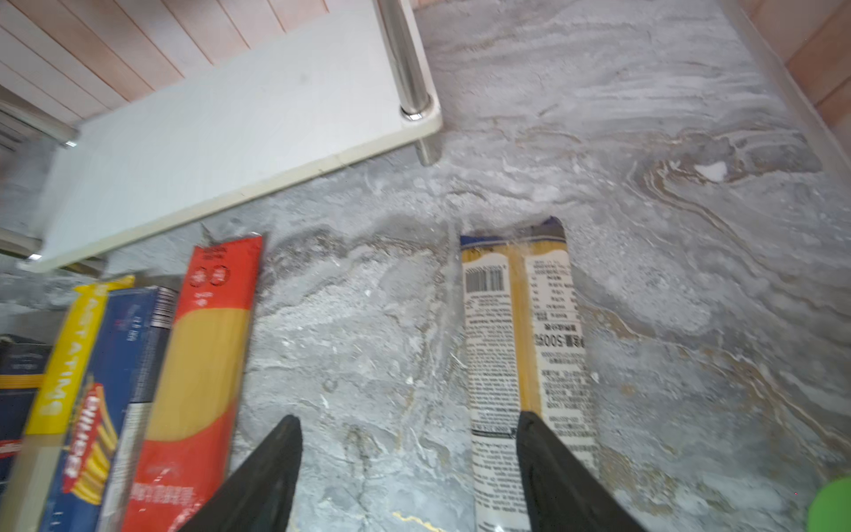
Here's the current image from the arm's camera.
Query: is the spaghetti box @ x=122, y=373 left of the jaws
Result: Yes
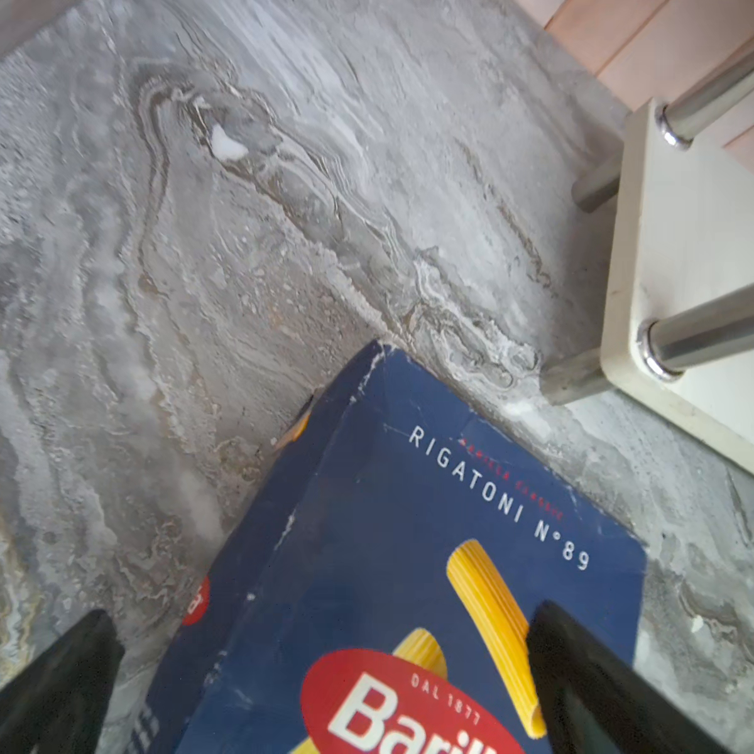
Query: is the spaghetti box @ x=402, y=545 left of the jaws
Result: No
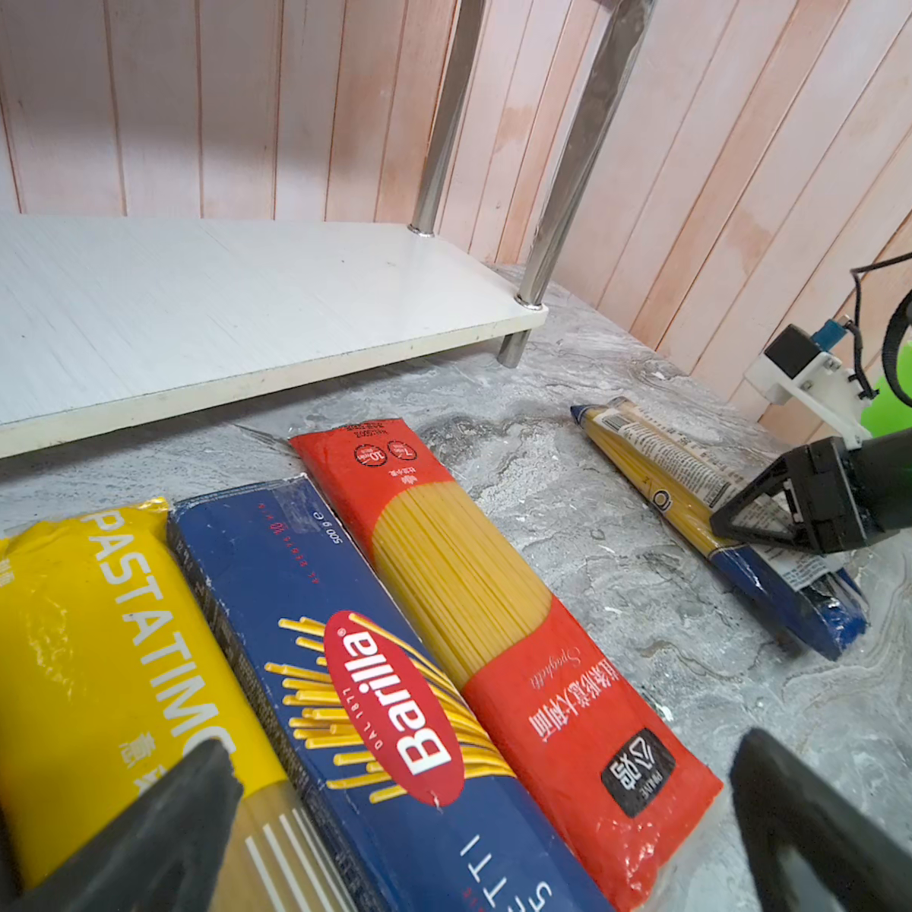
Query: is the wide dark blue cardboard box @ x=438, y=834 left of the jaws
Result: Yes
